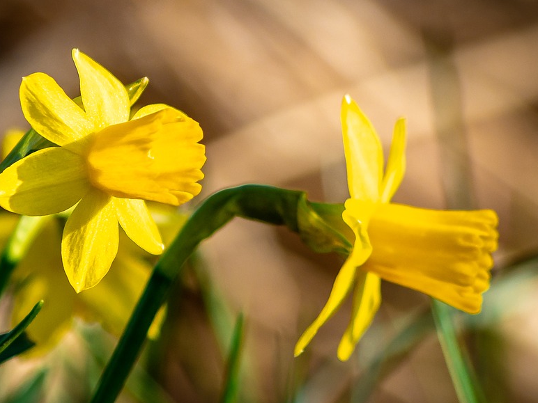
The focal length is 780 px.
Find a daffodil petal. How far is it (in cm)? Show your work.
Pixel: (333, 297)
Edges: (297, 354), (364, 250)
Size in the image = √((364 - 297)² + (354 - 250)²) = 124 px
Actual size ≈ 2.5 cm
Depth = focal length · actual size / size in the image = 780 · 2.5 / 124 = 15.7 cm
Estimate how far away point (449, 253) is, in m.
0.173
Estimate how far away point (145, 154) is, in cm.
15.4
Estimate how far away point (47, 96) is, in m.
0.150
